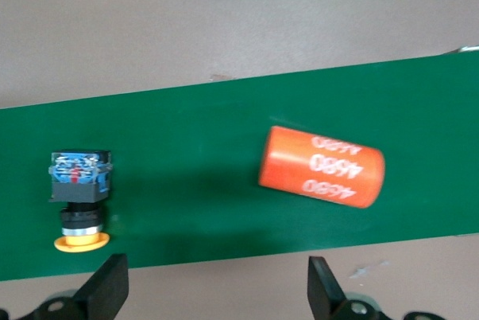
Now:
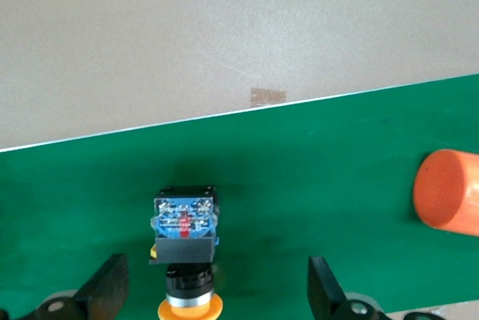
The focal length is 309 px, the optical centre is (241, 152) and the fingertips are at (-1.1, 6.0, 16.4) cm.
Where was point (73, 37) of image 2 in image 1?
[69, 28]
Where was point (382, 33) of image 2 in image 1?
[316, 33]
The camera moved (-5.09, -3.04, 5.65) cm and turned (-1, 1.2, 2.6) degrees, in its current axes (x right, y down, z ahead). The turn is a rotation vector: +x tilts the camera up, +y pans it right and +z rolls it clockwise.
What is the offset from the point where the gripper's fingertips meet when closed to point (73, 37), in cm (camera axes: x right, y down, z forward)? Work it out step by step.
Same point in image 1: (69, 28)
Lens distortion: small
With the camera's turn undone = (69, 28) rotated by (1, -1.2, -2.6) degrees = (53, 28)
Disparity in x = 53 − 73 = -20 px
Pixels from centre = 53 − 241 = -188 px
Depth = (focal length × move right − pixels from centre × move ahead) ÷ disparity = (309 × (-5.09) − (-188) × 5.65) ÷ (-20) = (-1572.81 − (-1062.2)) ÷ (-20) = -510.61 ÷ (-20) = 25.5 cm
Right of the camera ≈ -14.0 cm
Down from the camera ≈ -9.6 cm
Offset = (right, down, depth) − fingertips = (-14.0, -9.6, 25.5) − (-1.1, 6.0, 16.4) = (-12.9, -15.6, 9.1) cm
Between the fingers? no
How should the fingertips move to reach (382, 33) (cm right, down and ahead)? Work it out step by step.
Same point in image 1: (316, 33)
Lens distortion: small
With the camera's turn undone = (316, 33) rotated by (1, -1.2, -2.6) degrees = (304, 24)
Disparity in x = 304 − 382 = -78 px
Pixels from centre = 304 − 241 = 63 px
Depth = (focal length × move right − pixels from centre × move ahead) ÷ disparity = (309 × (-5.09) − 63 × 5.65) ÷ (-78) = (-1572.81 − 355.95) ÷ (-78) = -1928.76 ÷ (-78) = 24.7 cm
Right of the camera ≈ 11.4 cm
Down from the camera ≈ -9.7 cm
Offset = (right, down, depth) − fingertips = (11.4, -9.7, 24.7) − (-1.1, 6.0, 16.4) = (12.5, -15.7, 8.3) cm
Between the fingers? no
